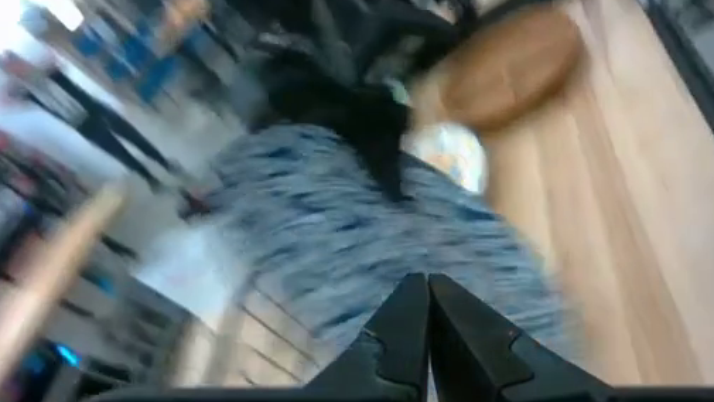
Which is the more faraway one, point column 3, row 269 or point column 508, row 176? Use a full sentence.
Of the two, point column 3, row 269 and point column 508, row 176, the farther is point column 3, row 269.
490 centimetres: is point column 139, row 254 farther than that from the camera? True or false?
False
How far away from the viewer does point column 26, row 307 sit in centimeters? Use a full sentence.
The distance between the lens and point column 26, row 307 is 193.5 centimetres.
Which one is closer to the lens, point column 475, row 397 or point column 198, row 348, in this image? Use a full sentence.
Of point column 475, row 397 and point column 198, row 348, the shallower in depth is point column 475, row 397.
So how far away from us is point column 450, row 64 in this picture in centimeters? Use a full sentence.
The distance from the camera to point column 450, row 64 is 68.4 centimetres.
